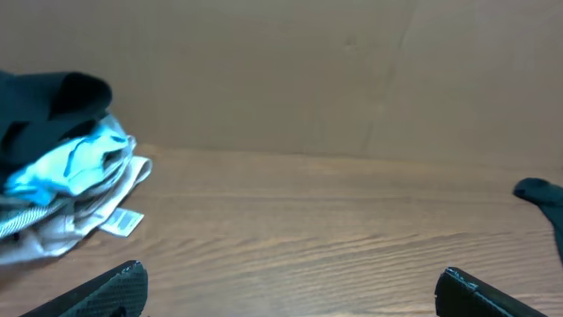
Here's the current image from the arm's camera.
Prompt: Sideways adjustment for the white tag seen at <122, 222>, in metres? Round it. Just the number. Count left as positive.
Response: 0.21

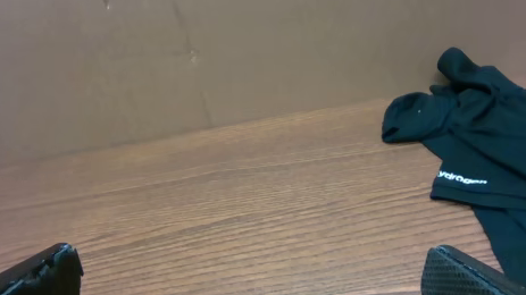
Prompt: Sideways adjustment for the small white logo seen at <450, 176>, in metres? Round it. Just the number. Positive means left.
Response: -0.21

